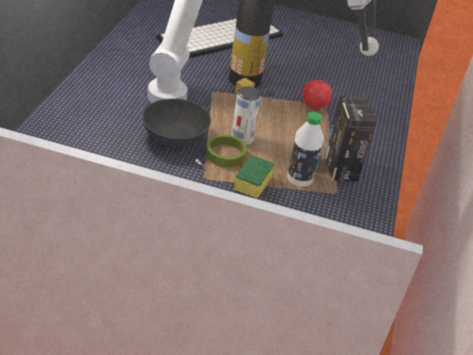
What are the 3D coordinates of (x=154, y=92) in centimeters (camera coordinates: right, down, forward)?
(-20.1, -20.7, 164.5)

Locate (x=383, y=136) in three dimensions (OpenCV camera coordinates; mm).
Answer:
(366, -102, 1680)

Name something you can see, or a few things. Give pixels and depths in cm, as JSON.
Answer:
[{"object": "bottle", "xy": [306, 151], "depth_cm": 142.9}]

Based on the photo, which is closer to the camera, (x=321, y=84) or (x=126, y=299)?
(x=126, y=299)

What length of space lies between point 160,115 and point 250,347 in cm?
59.3

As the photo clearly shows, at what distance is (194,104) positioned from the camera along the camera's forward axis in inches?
62.69

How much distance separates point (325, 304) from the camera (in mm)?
1176

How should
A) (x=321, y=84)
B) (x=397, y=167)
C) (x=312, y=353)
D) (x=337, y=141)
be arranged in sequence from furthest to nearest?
(x=321, y=84)
(x=397, y=167)
(x=337, y=141)
(x=312, y=353)

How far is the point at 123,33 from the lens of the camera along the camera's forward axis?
6.290 feet

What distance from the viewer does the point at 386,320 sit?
1158 mm

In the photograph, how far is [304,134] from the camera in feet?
4.645

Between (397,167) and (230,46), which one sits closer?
(397,167)

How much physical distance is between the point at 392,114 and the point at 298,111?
254mm

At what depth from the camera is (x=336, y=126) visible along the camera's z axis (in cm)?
149.8

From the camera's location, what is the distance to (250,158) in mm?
1479

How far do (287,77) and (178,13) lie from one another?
438 millimetres

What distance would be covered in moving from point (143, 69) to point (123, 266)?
27.26 inches

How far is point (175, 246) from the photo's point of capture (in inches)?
46.93
